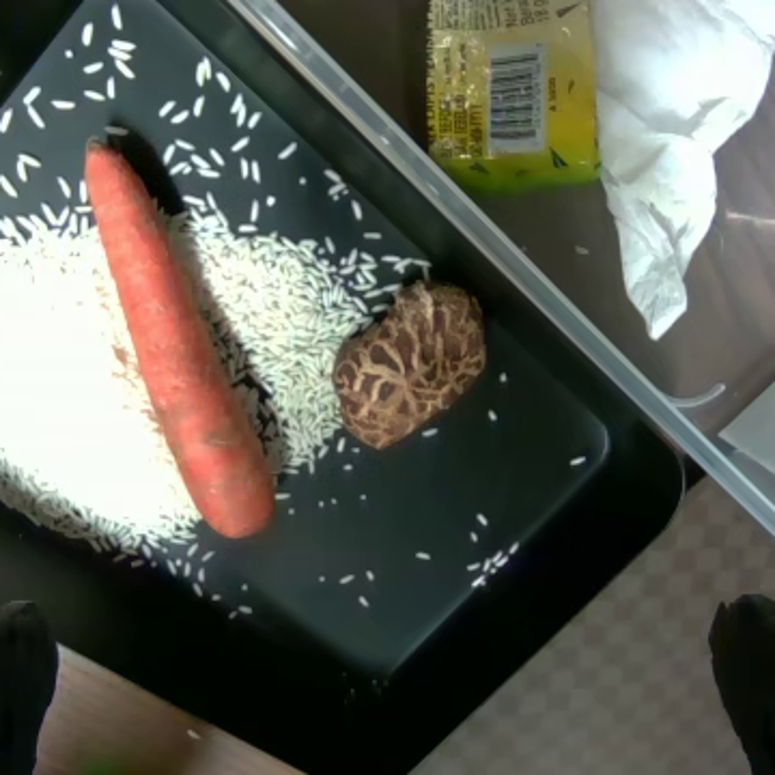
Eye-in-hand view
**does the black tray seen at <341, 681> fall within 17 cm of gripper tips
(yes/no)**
no

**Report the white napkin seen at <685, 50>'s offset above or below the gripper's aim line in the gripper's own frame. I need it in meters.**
It's 0.072 m up in the gripper's frame.

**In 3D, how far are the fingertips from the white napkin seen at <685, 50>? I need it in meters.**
My estimate: 0.208 m.

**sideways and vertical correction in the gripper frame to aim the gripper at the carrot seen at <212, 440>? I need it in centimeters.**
Move the gripper 5.6 cm left and 4.4 cm down.

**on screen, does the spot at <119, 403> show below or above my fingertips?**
The spot at <119, 403> appears above the fingertips in the 2D image.

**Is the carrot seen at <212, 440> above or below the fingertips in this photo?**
In the photo, the carrot seen at <212, 440> is above the fingertips.

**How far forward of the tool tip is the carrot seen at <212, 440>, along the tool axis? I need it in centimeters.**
Around 12.7 cm forward.

